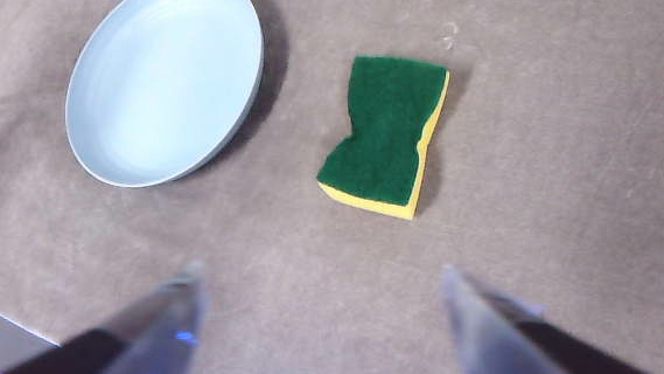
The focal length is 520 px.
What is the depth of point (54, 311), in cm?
45.1
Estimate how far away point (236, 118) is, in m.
0.40
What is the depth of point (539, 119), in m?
0.34
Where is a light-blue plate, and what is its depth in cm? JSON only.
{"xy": [162, 87], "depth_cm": 46.9}
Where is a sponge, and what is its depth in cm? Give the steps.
Position in the image: (372, 173)
Edges: (362, 207), (401, 59)
Size in the image = √((401 − 362)² + (207 − 59)²) = 153 px
Actual size ≈ 10.2 cm
Depth = focal length × actual size / size in the image = 520 × 10.2 / 153 = 34.7 cm
